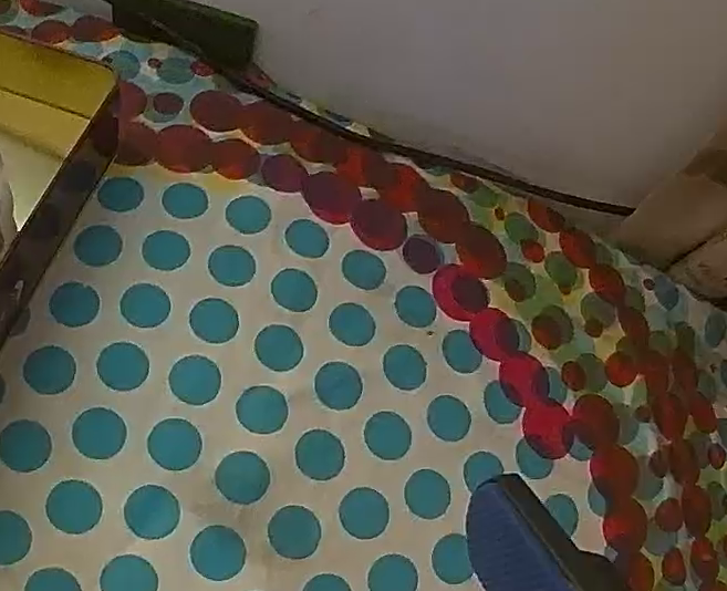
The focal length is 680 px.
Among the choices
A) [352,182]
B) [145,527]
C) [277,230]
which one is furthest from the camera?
[352,182]

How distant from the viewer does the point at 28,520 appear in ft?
0.820

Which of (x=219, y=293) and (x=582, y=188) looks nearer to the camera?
(x=219, y=293)

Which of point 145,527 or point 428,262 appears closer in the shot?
point 145,527

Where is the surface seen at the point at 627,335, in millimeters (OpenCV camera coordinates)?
(165, 24, 397)

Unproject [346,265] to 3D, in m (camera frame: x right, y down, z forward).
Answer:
(-0.009, -0.016, 0.361)

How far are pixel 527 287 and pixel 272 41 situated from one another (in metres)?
0.213

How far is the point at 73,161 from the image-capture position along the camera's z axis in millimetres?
284

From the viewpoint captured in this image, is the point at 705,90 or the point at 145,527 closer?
the point at 145,527

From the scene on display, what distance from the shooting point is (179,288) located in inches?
12.77

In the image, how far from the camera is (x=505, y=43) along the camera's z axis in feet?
1.182

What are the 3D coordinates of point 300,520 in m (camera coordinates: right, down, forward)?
(-0.025, 0.100, 0.290)

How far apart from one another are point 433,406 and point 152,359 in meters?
0.140

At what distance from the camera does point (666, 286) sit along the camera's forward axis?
1.395 ft

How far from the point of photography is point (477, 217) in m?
0.407

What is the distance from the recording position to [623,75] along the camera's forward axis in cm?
35.3

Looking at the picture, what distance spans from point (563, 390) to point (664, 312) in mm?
107

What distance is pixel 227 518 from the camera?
28.0 centimetres

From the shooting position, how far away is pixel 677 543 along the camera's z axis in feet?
1.116

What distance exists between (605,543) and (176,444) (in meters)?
0.229

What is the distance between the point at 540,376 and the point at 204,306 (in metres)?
0.186

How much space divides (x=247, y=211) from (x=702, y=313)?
312 millimetres

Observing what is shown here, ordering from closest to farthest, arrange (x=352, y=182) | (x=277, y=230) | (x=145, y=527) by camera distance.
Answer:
(x=145, y=527) < (x=277, y=230) < (x=352, y=182)
